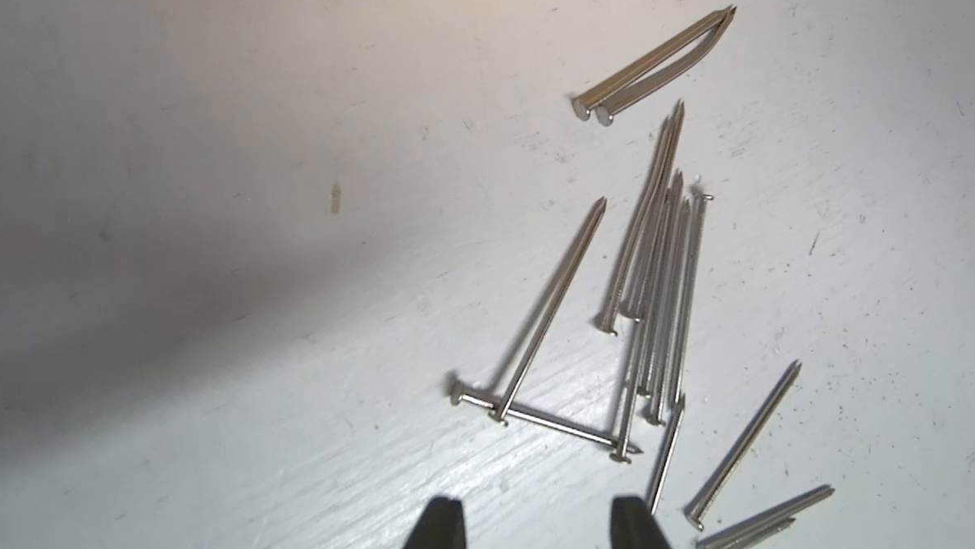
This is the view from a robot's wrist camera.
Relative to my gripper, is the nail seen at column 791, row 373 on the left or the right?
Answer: Right
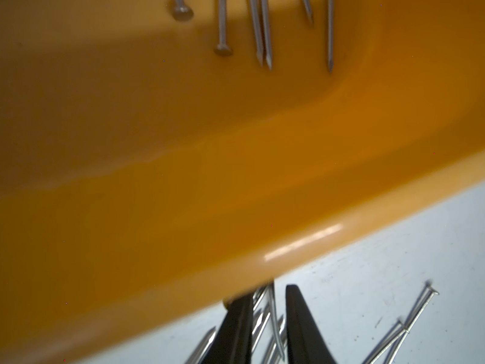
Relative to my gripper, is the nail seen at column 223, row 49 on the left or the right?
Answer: Left
